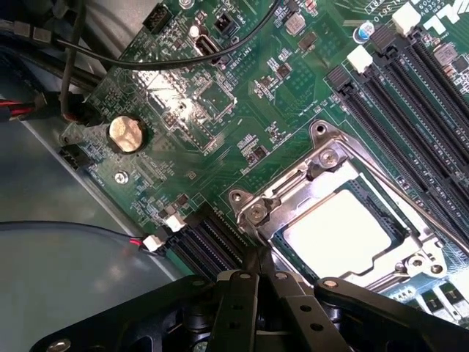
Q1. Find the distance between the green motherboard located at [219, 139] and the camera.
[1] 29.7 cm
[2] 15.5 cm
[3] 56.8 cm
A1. 2

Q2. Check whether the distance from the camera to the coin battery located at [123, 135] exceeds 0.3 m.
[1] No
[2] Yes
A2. 1

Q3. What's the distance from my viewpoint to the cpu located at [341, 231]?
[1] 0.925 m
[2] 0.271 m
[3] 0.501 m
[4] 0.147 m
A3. 4

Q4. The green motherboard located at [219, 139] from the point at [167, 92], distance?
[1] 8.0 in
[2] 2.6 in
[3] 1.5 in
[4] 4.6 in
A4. 3

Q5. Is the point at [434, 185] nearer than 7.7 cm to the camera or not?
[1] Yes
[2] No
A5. 2

